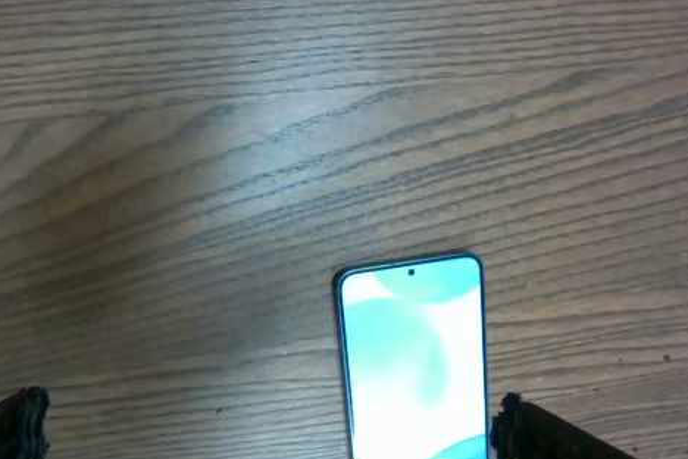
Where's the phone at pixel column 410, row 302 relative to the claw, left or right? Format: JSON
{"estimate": "right"}
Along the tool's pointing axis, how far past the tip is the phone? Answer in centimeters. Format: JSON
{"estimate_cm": 13.2}
